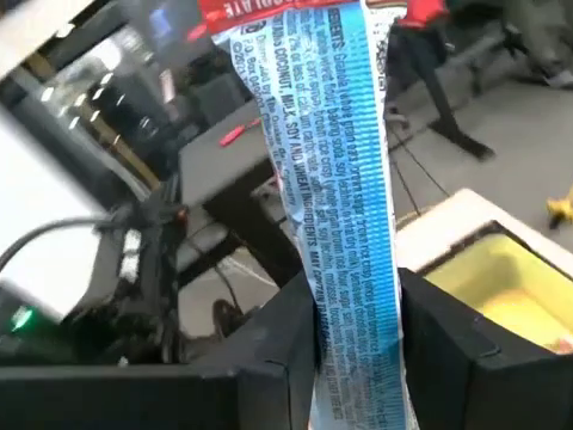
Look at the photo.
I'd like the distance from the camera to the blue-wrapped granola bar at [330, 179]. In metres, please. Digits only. 0.076
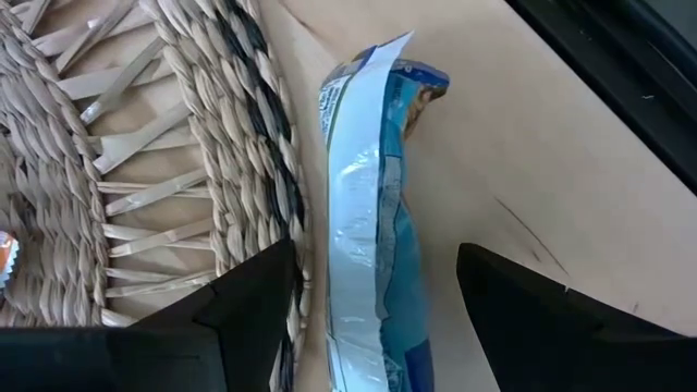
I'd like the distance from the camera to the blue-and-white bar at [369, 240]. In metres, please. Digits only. 0.088
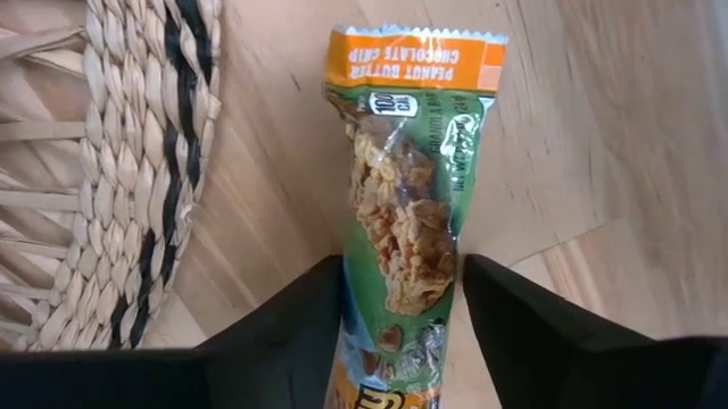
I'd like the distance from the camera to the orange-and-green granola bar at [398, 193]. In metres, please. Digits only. 0.084
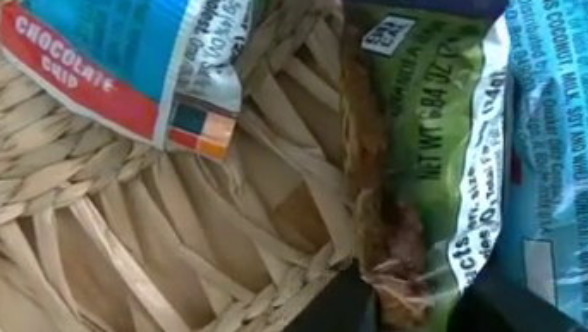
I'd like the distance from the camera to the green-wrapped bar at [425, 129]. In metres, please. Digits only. 0.075
